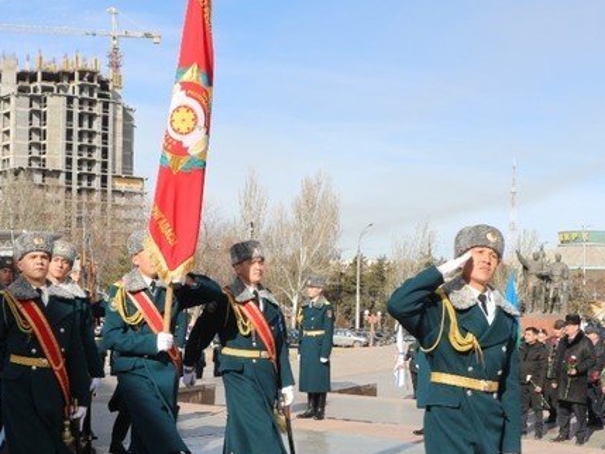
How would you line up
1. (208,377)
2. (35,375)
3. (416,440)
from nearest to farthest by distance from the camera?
(35,375) < (416,440) < (208,377)

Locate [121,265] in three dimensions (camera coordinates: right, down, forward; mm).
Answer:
(-8667, 1890, 52380)

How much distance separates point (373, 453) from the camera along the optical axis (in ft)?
38.1

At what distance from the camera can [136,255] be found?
7.76 metres

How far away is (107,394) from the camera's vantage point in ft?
59.4

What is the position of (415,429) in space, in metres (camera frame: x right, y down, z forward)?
(1.48, 2.65, 13.96)

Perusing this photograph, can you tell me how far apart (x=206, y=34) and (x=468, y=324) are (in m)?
3.60

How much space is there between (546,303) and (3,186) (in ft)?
149

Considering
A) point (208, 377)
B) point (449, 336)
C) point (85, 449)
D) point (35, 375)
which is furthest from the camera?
point (208, 377)

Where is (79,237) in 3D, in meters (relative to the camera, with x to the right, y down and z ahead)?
(-14.88, 0.75, 73.07)

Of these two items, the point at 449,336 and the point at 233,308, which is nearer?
the point at 449,336

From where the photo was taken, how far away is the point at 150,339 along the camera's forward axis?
7.16m

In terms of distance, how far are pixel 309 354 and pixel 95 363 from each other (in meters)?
7.93

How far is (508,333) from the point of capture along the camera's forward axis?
5359 mm

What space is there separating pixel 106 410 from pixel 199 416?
1384 millimetres

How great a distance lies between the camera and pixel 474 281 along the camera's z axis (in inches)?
209

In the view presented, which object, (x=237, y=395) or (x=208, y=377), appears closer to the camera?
(x=237, y=395)

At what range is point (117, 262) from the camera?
58679 mm

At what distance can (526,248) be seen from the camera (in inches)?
2883

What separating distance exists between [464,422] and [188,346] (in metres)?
3.00

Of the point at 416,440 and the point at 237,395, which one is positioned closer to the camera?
the point at 237,395

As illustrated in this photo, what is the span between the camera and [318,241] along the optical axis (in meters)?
60.9

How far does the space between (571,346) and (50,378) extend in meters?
9.11
